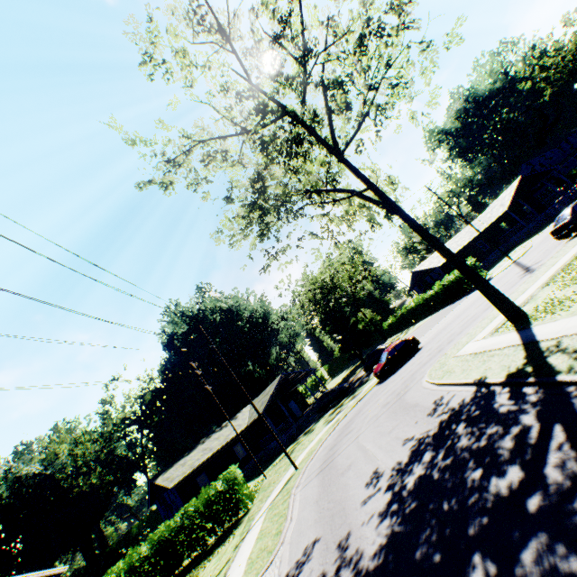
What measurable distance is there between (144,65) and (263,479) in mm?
27947

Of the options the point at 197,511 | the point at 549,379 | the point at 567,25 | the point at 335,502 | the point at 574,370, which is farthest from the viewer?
the point at 567,25

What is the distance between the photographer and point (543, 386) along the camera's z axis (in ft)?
24.7

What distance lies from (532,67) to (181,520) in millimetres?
101620

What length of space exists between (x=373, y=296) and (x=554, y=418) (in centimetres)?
7326

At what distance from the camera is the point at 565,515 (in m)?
4.32

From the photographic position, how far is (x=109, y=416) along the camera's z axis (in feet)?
145

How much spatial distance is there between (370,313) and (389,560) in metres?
61.4

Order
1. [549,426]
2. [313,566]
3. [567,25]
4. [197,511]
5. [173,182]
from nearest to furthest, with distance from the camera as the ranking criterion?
[549,426]
[313,566]
[173,182]
[197,511]
[567,25]

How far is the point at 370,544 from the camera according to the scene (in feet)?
22.9

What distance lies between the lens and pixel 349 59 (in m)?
13.8

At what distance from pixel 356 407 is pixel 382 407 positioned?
638 centimetres

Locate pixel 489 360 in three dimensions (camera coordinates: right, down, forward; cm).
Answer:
(785, 281, 1130)

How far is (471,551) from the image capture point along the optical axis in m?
4.92

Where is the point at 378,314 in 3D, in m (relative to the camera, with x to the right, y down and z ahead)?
(23.11, 6.62, 74.31)

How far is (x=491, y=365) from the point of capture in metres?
10.7

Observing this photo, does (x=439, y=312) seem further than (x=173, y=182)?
Yes

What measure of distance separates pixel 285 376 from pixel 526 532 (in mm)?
34547

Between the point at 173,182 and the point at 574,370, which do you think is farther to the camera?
the point at 173,182

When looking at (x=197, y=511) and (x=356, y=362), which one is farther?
(x=356, y=362)

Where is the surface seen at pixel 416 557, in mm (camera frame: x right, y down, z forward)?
(2507, 5251, 5629)

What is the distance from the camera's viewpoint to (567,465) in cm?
501

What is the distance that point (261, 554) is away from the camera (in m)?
10.9
